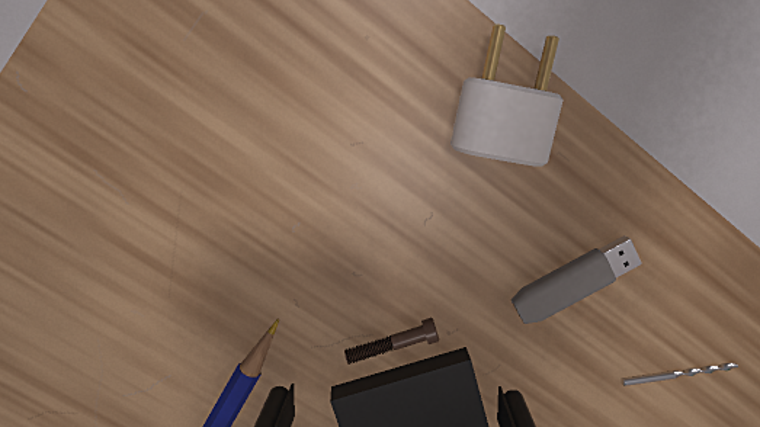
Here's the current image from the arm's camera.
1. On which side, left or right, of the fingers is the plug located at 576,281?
right
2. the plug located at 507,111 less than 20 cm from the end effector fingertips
yes
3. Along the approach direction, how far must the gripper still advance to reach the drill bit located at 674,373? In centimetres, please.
5.5
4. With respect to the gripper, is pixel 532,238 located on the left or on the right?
right
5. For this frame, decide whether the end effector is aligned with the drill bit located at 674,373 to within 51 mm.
no
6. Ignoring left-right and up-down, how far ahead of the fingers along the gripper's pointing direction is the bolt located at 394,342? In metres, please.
0.039
